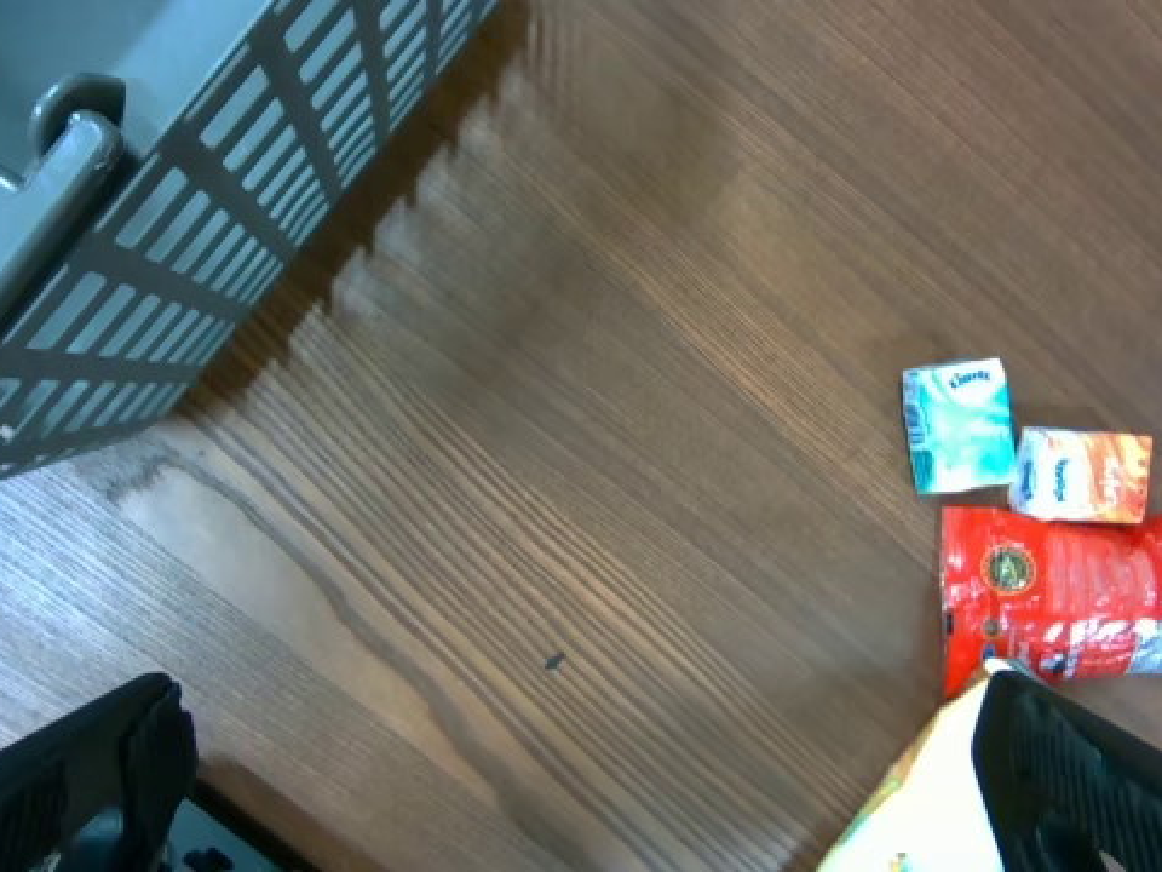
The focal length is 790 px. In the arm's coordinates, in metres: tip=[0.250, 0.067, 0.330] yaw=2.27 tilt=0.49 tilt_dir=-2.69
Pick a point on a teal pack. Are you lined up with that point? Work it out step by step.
Teal pack: pixel (957, 410)
Spot straight below the gripper: (503, 508)
Gap right in the picture: about 0.251 m
Gap up in the picture: about 0.056 m
Picture right, in the arm's axes = (cos(yaw), sin(yaw)) = (cos(2.27), sin(2.27)) = (-0.644, 0.765)
Picture up, in the arm's axes = (-sin(yaw), cos(yaw)) = (-0.765, -0.644)
Move = gap right * picture right + gap up * picture up = 0.251 * (-0.644, 0.765) + 0.056 * (-0.765, -0.644) = (-0.204, 0.156) m
New position = tip + move = (0.250, 0.067) + (-0.204, 0.156) = (0.046, 0.223) m
Length of the move = sqrt((-0.204)^2 + 0.156^2) = 0.257 m
Lined up (within 0.02 m)? 0.257 >= 0.02, so no
